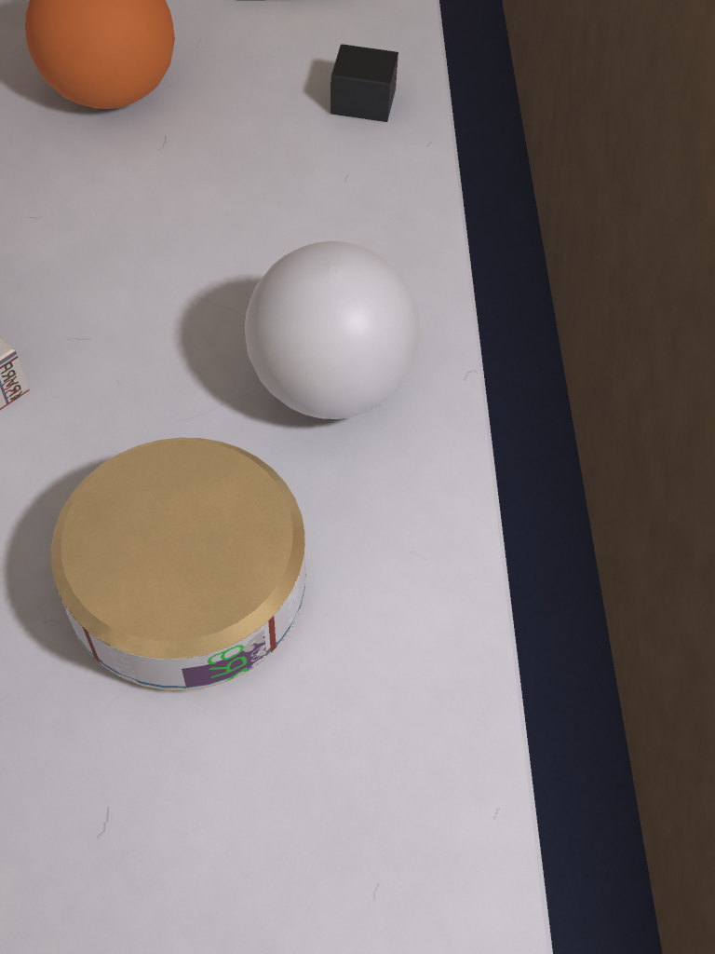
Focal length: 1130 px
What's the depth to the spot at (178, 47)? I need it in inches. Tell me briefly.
It's 22.4 in away.
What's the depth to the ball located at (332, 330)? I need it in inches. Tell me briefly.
It's 15.6 in away.
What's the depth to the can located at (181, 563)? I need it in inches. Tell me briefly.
It's 14.6 in away.
